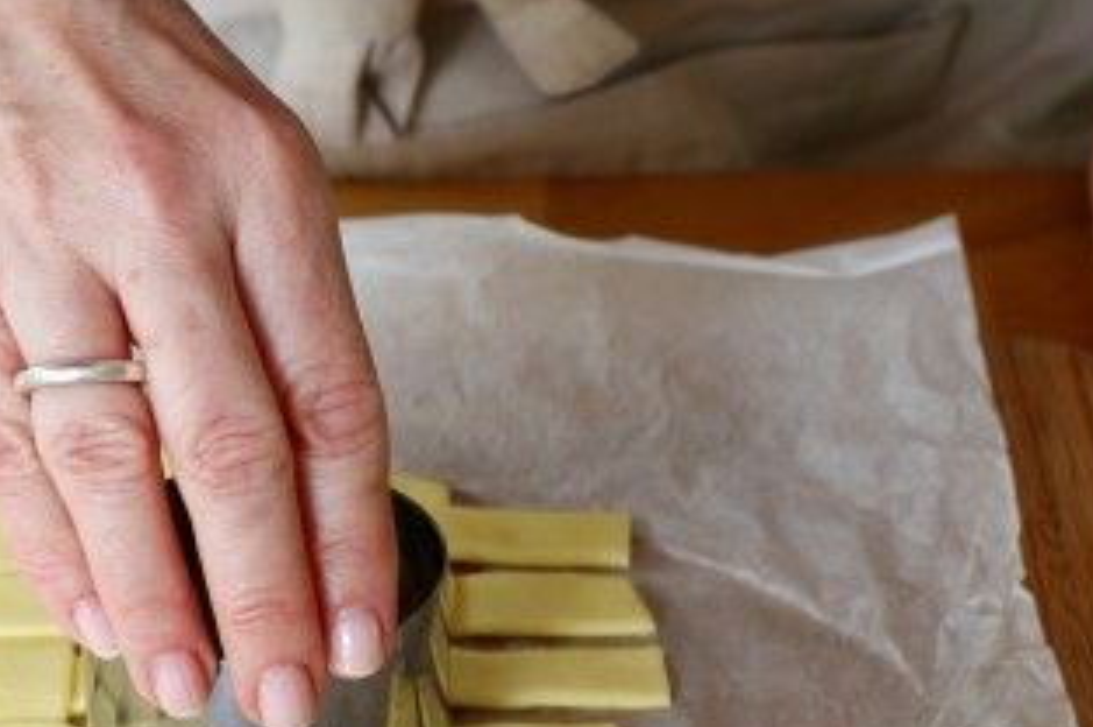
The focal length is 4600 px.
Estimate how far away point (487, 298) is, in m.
0.97
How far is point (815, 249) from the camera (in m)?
0.99
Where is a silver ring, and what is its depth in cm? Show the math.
Pixel: (78, 375)
Edge pixels: (15, 379), (141, 368)
Size in pixels = √((141 - 15)² + (379 - 368)²) = 126 px
True size ≈ 2.1 cm
Depth = focal length · true size / size in pixels = 4600 · 2.1 / 126 = 76.7 cm
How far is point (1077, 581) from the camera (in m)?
0.91
